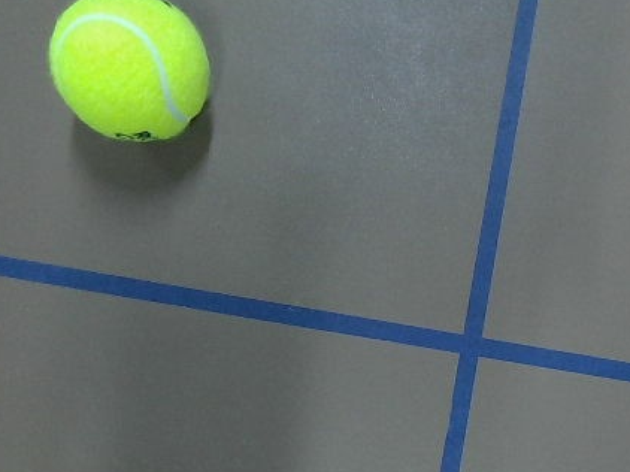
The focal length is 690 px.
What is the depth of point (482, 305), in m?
0.37
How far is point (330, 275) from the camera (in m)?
0.36
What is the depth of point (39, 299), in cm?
35.0
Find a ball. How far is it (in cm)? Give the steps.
Location: (129, 66)
Edges: (48, 65), (209, 65)
Apparent span = 209 − 48 = 161 px
Actual span ≈ 6.9 cm
Depth = focal length × actual span ÷ apparent span = 690 × 6.9 ÷ 161 = 29.6 cm
